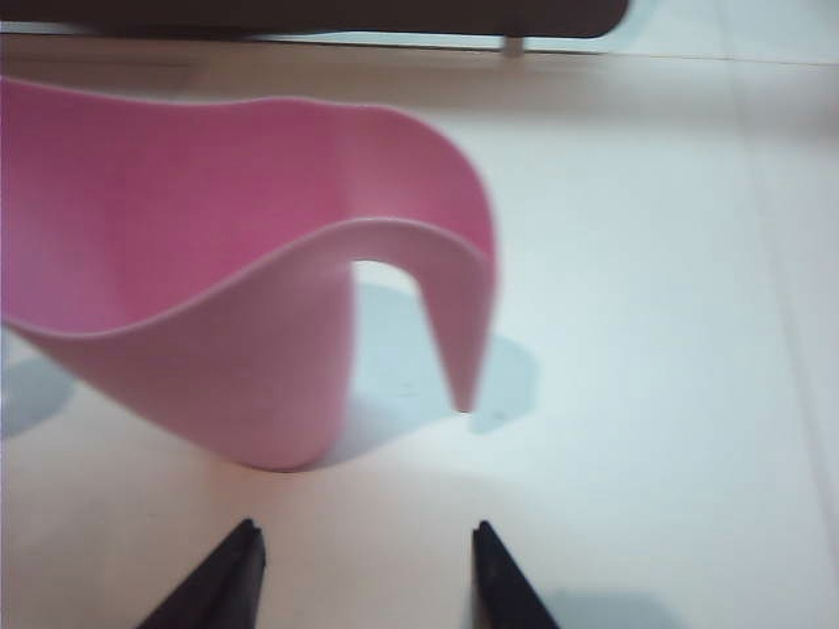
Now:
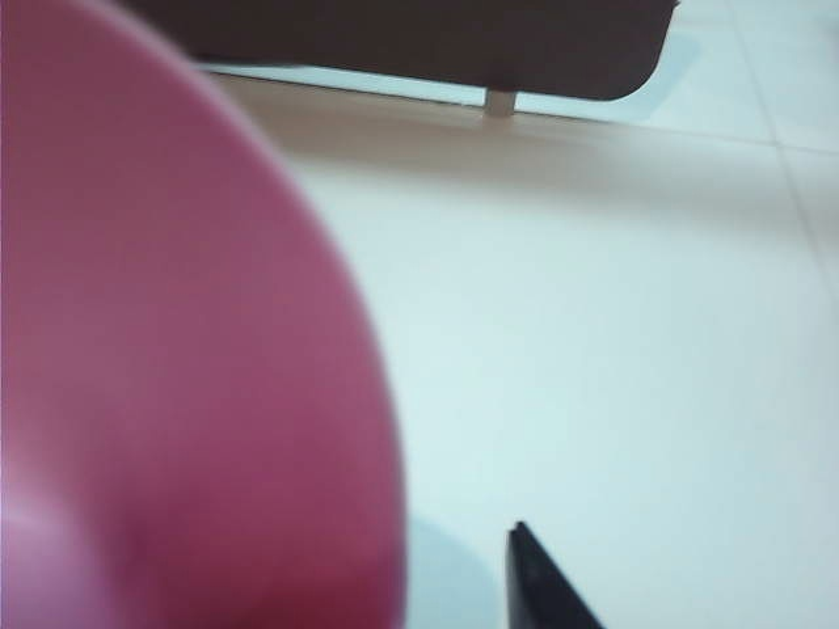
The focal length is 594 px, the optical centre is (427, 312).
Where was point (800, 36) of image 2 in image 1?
out of view
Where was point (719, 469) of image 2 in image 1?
[661, 287]
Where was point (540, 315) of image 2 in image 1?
[550, 205]
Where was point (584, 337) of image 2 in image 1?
[579, 217]
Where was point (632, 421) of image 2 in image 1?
[609, 265]
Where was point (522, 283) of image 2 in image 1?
[536, 185]
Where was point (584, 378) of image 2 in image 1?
[579, 242]
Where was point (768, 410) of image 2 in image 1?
[697, 251]
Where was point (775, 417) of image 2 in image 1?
[701, 255]
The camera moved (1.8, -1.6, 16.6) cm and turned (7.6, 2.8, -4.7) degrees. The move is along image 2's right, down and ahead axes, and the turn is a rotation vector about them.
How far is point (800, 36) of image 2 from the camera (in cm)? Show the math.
Match in image 1: out of view, so can't triangulate
Depth by eye: about 57.6 cm
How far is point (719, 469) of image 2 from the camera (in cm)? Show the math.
Match in image 1: (661, 287)
Lens distortion: small
Corrected for the turn = (661, 287) rotated by (-7.6, -2.8, 4.7) degrees = (627, 384)
Shift in x = 627 - 719 = -92 px
Pixels from centre = 627 - 427 = 200 px
Depth = (focal length * move right - pixels from centre * move ahead) / shift = (594 * 1.8 - 200 * 16.6) / (-92) = (1069.2 - 3320) / (-92) = -2250.8 / (-92) = 24.5 cm
